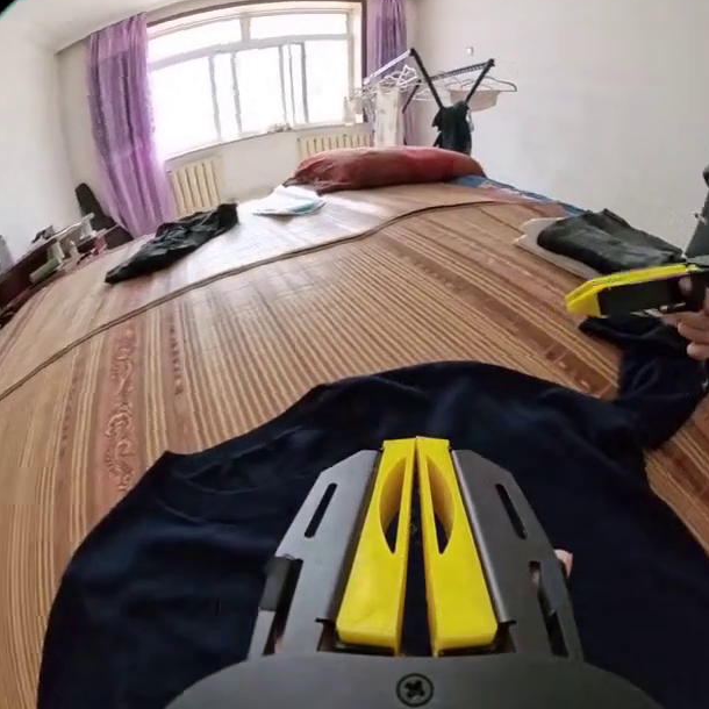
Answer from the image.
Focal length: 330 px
Please tell me the depth of the spot at pixel 271,179 as seen from the camera. Answer: 420.3 centimetres
Roughly how far is the spot at pixel 214,602 from the spot at pixel 654,651 in the actual scene? Answer: 39.3 centimetres
Please identify which of the spot at pixel 452,414 and the spot at pixel 214,602 is nearest the camera. Answer: the spot at pixel 214,602
Check if the spot at pixel 528,160 is closer to camera than the spot at pixel 654,651. (Y/N) Answer: N
Determine the distance from the spot at pixel 464,396 to the spot at pixel 452,414. Answer: 3.0 centimetres
